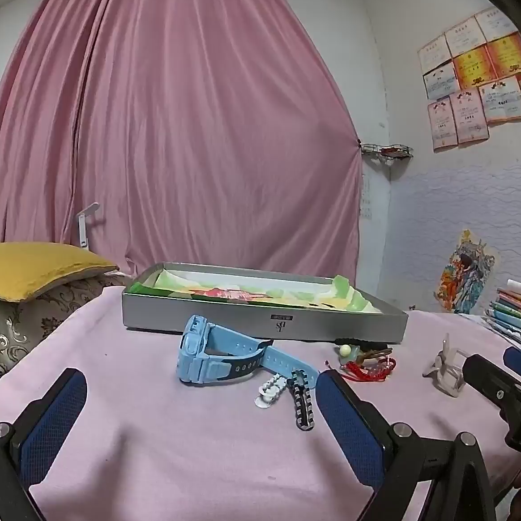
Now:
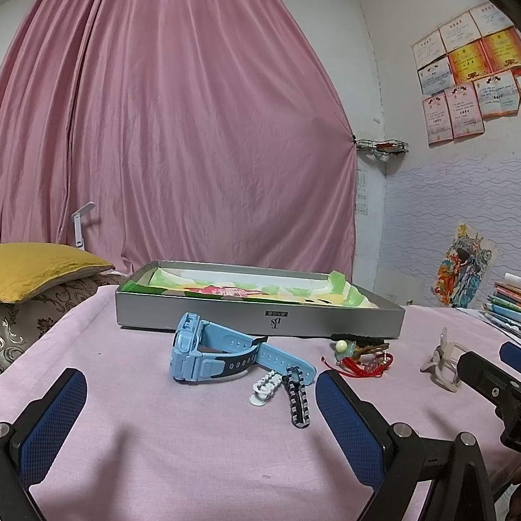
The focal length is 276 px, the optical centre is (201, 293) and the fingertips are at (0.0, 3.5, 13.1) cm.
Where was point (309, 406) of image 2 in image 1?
[313, 408]
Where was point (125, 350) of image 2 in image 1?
[132, 352]
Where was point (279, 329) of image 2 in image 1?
[284, 333]
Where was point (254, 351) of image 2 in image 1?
[260, 354]
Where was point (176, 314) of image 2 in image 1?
[182, 317]
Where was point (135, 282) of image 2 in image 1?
[141, 283]
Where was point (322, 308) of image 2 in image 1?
[326, 312]
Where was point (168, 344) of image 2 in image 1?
[175, 346]
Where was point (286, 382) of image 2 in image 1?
[291, 385]
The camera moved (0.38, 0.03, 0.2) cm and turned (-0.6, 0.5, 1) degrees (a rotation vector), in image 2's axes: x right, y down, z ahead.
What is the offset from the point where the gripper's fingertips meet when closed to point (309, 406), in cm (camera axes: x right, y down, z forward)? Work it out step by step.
In image 1: (313, 408)
Lens distortion: too large to triangulate
Depth ≈ 17.1 cm
Right of the camera ≈ 7.5 cm
Down from the camera ≈ 7.8 cm
Offset = (right, down, depth) − fingertips = (7.5, 7.8, 17.1) − (0.0, 3.5, 13.1) = (7.5, 4.3, 4.0) cm
Would closing now pinch that exact spot? no
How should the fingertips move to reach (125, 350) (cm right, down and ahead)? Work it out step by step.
In image 1: (132, 352)
Lens distortion: small
With the camera's turn undone = (132, 352) rotated by (0.6, -0.5, -1) degrees = (131, 350)
Shift in x = 131 − 125 = 6 px, too small to triangulate
Depth ≈ 23.4 cm
Right of the camera ≈ -6.7 cm
Down from the camera ≈ 5.0 cm
Offset = (right, down, depth) − fingertips = (-6.7, 5.0, 23.4) − (0.0, 3.5, 13.1) = (-6.7, 1.5, 10.3) cm
Would closing now pinch that exact spot? no
